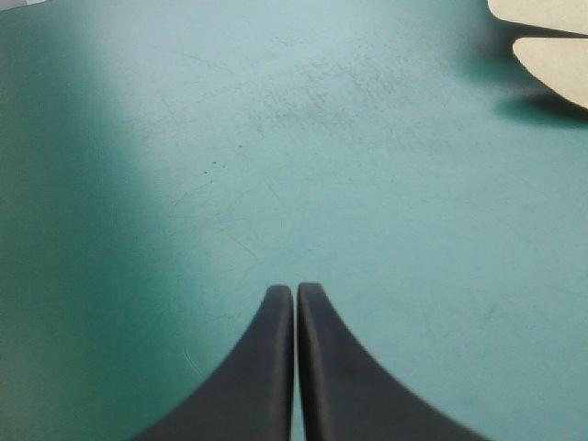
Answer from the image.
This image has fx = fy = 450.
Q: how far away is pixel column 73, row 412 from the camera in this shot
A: Approximately 26.4 cm.
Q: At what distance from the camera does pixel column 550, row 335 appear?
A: Approximately 27.5 cm.
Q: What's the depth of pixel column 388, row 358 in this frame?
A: Approximately 27.2 cm.
